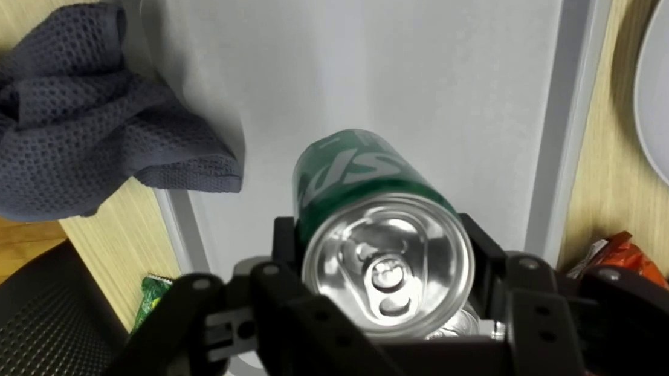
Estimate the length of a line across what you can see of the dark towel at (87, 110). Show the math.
True span: about 11.3 cm
Endpoints: (57, 10), (112, 192)
Span in the image = sqrt((112 - 57)^2 + (192 - 10)^2) = 190 px
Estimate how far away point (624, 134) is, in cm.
31.1
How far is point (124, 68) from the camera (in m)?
0.280
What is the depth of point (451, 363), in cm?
8.7
